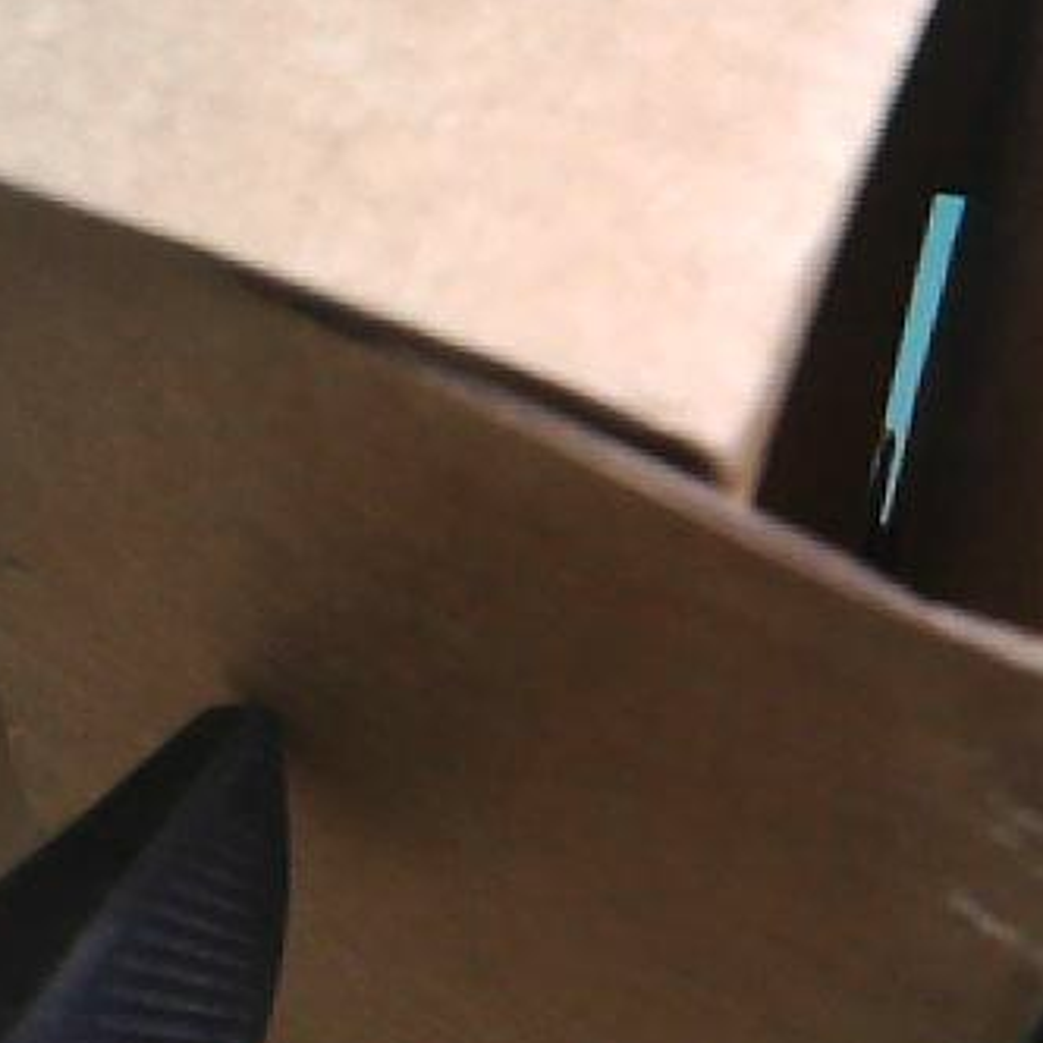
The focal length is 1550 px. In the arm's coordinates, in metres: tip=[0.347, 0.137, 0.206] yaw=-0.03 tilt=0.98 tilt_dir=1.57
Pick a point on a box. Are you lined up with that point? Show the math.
Box: pixel (306, 205)
Going straight down, the gripper lands at: (628, 822)
Gap right in the image ≈ -0.017 m
Gap up in the image ≈ 0.013 m
Image right, in the arm's axes = (cos(yaw), sin(yaw)) = (cos(-0.03), sin(-0.03)) = (1.000, -0.030)
Image up, in the arm's axes = (-sin(yaw), cos(yaw)) = (0.030, 1.000)
Move = gap right × image right + gap up × image up = -0.017 × (1.000, -0.030) + 0.013 × (0.030, 1.000) = (-0.017, 0.014) m
Target = tip + move = (0.347, 0.137) + (-0.017, 0.014) = (0.330, 0.151) m
Distance to move = √((-0.017)² + 0.014²) = 0.022 m
Lined up (within 0.02 m)? 0.022 ≥ 0.02, so no
